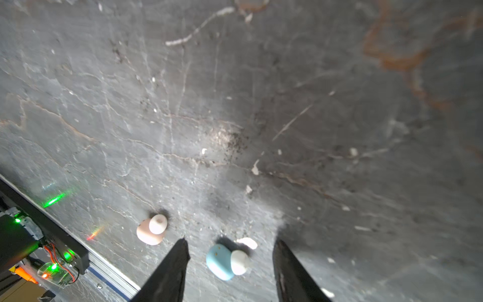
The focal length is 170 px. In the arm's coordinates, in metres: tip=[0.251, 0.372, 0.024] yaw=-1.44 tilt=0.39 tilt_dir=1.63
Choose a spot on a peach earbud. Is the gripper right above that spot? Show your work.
Peach earbud: at (150, 231)
Going straight down, the gripper lands at: (237, 229)
Error right in the image ≈ -0.064 m
Error up in the image ≈ -0.017 m
Image right, in the arm's axes = (cos(yaw), sin(yaw)) = (cos(-1.44), sin(-1.44)) = (0.130, -0.991)
Image up, in the arm's axes = (-sin(yaw), cos(yaw)) = (0.991, 0.130)
Move = error right × image right + error up × image up = -0.064 × (0.130, -0.991) + (-0.017) × (0.991, 0.130) = (-0.025, 0.061) m
Goal = tip + move = (0.251, 0.372) + (-0.025, 0.061) = (0.226, 0.433) m
Length of the move = √((-0.025)² + 0.061²) = 0.066 m
Lined up (within 0.02 m)? 0.066 ≥ 0.02, so no
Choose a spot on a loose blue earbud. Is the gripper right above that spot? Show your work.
Loose blue earbud: at (219, 261)
Going straight down, the gripper lands at: (237, 229)
Error right in the image ≈ -0.007 m
Error up in the image ≈ -0.018 m
Image right, in the arm's axes = (cos(yaw), sin(yaw)) = (cos(-1.44), sin(-1.44)) = (0.130, -0.991)
Image up, in the arm's axes = (-sin(yaw), cos(yaw)) = (0.991, 0.130)
Move = error right × image right + error up × image up = -0.007 × (0.130, -0.991) + (-0.018) × (0.991, 0.130) = (-0.019, 0.005) m
Goal = tip + move = (0.251, 0.372) + (-0.019, 0.005) = (0.232, 0.377) m
Length of the move = √((-0.019)² + 0.005²) = 0.01965 m
Lined up (within 0.02 m)? 0.01965 < 0.02, so yes
